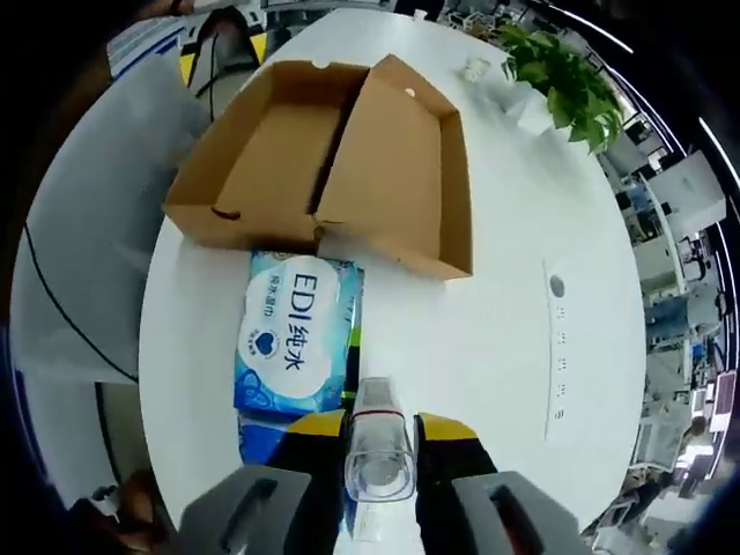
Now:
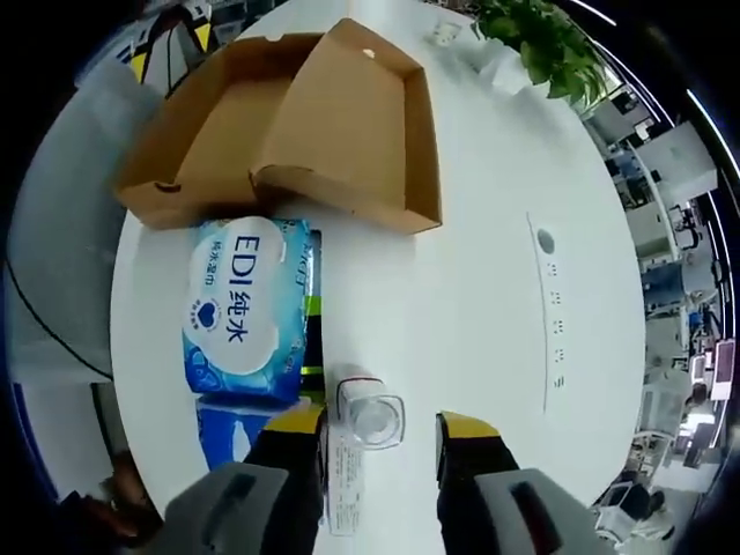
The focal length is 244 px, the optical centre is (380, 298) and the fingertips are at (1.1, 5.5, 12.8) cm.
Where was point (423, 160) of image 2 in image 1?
[458, 212]
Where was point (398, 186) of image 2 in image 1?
[434, 235]
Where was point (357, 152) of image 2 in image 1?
[402, 200]
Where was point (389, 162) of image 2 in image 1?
[428, 210]
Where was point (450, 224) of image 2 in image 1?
[477, 271]
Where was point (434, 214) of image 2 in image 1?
[467, 267]
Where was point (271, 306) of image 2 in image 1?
[326, 341]
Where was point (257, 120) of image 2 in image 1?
[303, 152]
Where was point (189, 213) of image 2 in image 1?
[239, 238]
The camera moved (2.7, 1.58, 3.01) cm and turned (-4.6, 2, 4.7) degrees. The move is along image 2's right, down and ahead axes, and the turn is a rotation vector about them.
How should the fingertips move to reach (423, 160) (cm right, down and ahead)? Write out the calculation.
Same point in image 1: (458, 212)
Lens distortion: too large to triangulate
Depth ≈ 22.5 cm
Right of the camera ≈ 4.5 cm
Down from the camera ≈ -14.6 cm
Offset = (right, down, depth) − fingertips = (4.5, -14.6, 22.5) − (1.1, 5.5, 12.8) = (3.4, -20.1, 9.7) cm
Would closing now pinch that exact spot? no
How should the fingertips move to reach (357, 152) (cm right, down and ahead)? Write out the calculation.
Same point in image 1: (402, 200)
Lens distortion: too large to triangulate
Depth ≈ 20.1 cm
Right of the camera ≈ -2.2 cm
Down from the camera ≈ -13.9 cm
Offset = (right, down, depth) − fingertips = (-2.2, -13.9, 20.1) − (1.1, 5.5, 12.8) = (-3.3, -19.4, 7.3) cm
Would closing now pinch that exact spot? no
